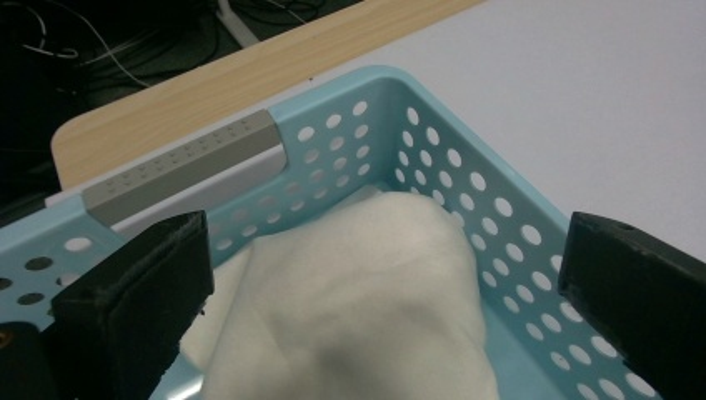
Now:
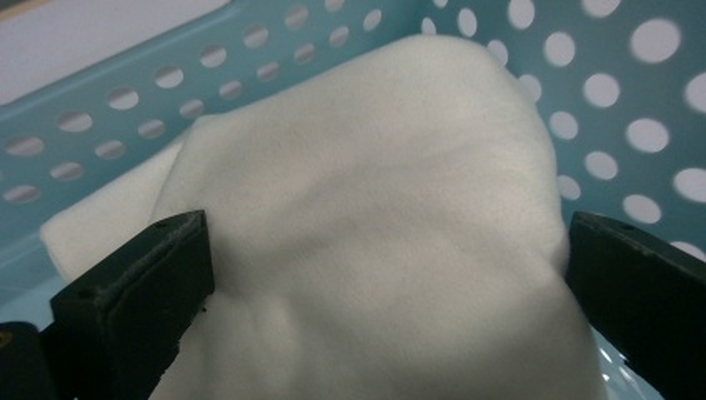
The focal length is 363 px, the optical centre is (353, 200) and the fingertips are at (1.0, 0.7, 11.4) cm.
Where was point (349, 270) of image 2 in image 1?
[350, 333]
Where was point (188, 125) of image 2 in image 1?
[248, 241]
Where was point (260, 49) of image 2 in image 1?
[293, 194]
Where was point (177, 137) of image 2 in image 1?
[239, 249]
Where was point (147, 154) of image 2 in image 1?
[220, 261]
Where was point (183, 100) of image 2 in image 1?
[245, 226]
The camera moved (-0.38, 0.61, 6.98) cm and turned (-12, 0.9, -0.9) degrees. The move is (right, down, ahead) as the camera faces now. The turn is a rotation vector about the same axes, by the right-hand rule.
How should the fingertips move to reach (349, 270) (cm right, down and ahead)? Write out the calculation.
Match in image 1: (350, 333)
Lens distortion: small, but the parallax is too slight for a reliable depth
Depth ≈ 7.9 cm
Right of the camera = (x - centre x) · depth / focal length = (349 - 353) · 7.9 / 363 = -0.1 cm
Down from the camera = (y - centre y) · depth / focal length = (270 - 200) · 7.9 / 363 = 1.5 cm
From the fingertips = (right, down, depth) - fingertips = (-0.1, 1.5, 7.9) - (1.0, 0.7, 11.4) = (-1.1, 0.8, -3.5) cm
Between the fingers? maybe
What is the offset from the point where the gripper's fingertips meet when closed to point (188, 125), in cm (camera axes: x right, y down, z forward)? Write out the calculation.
Match in image 1: (248, 241)
Lens distortion: small
Corrected for the turn = (248, 241) rotated by (12, -0.9, 0.9) degrees = (242, 163)
Parallax in x = 242 - 188 = 54 px
Pixels from centre = 242 - 353 = -111 px
Depth = (focal length · move right - pixels from centre · move ahead) / parallax = (363 · (-0.38) - (-111) · 6.98) / 54 = (-137.94 - (-774.78)) / 54 = 636.84 / 54 = 11.8 cm
Right of the camera = (x - centre x) · depth / focal length = (188 - 353) · 11.8 / 363 = -5.4 cm
Down from the camera = (y - centre y) · depth / focal length = (125 - 200) · 11.8 / 363 = -2.4 cm
From the fingertips = (right, down, depth) - fingertips = (-5.4, -2.4, 11.8) - (1.0, 0.7, 11.4) = (-6.4, -3.1, 0.4) cm
Between the fingers? no
